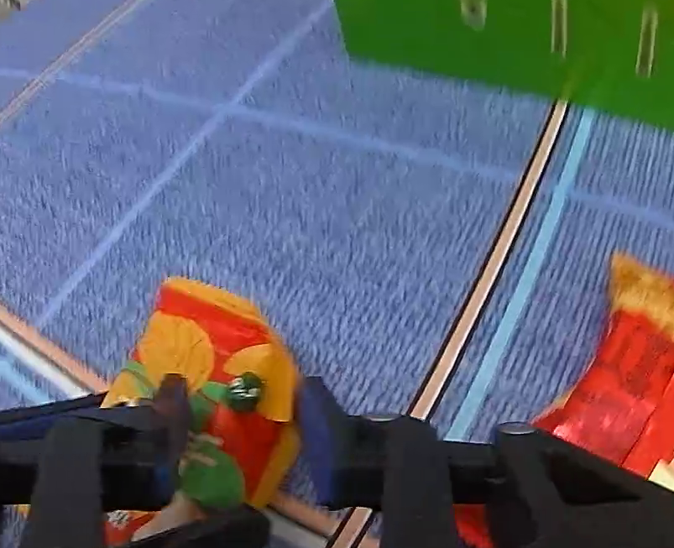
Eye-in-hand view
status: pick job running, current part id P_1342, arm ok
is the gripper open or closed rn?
looks open, jaws apart

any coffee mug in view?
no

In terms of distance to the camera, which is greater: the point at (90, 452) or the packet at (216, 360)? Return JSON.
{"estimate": "packet at (216, 360)"}

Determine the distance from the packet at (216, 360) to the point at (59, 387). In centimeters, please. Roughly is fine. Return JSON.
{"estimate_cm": 10}

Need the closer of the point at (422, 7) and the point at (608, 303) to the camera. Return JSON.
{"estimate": "point at (608, 303)"}

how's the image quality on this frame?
a bit soft and blurry, decently lit

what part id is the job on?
The current part id is P_1342.

